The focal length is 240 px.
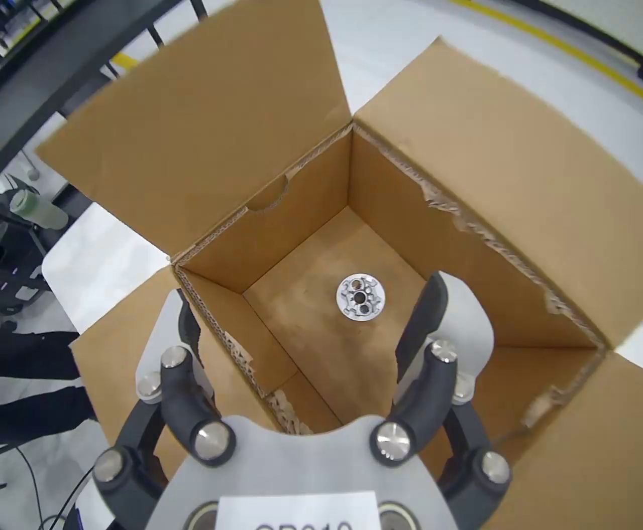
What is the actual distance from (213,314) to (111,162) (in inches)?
5.75

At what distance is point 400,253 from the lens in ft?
1.180

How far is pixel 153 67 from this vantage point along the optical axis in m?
0.147

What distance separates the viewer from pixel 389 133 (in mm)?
234

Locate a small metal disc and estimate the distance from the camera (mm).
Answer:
(359, 298), 298 mm

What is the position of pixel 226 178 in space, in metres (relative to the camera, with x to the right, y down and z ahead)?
(-0.077, -0.082, 0.215)

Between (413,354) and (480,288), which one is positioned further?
(480,288)

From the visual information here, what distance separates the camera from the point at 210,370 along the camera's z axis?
20.2cm

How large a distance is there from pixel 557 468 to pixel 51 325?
5.727 feet

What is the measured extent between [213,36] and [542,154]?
278 millimetres

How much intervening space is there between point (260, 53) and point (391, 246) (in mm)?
281

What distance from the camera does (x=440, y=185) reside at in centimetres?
21.6

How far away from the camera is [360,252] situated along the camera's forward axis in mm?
373

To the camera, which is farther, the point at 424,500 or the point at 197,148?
the point at 197,148

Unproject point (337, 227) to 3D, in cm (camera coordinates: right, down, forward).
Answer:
(3.9, -6.6, 38.7)

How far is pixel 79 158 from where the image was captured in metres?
0.153

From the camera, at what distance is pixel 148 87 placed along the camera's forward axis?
5.97 inches

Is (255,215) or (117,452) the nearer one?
(117,452)
